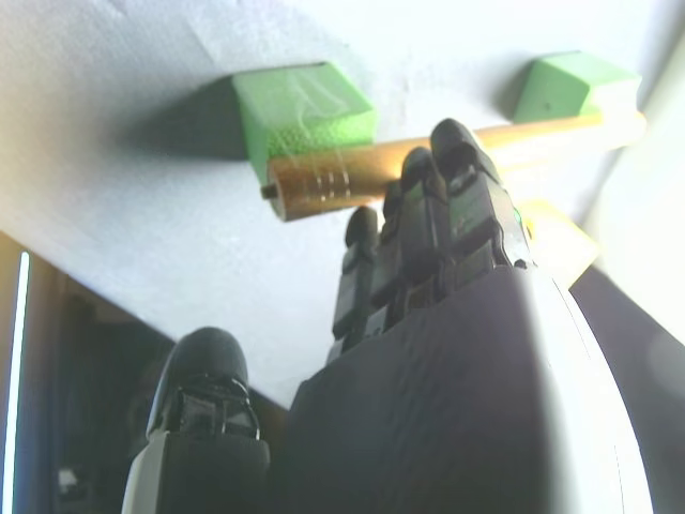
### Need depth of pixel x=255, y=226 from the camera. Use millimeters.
284 mm

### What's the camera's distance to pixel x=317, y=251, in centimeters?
33.9 cm

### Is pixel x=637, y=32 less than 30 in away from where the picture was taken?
Yes

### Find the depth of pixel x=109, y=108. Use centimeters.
18.5 cm

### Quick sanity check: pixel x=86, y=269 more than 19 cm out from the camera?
Yes

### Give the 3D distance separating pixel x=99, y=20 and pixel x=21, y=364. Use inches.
17.4 in

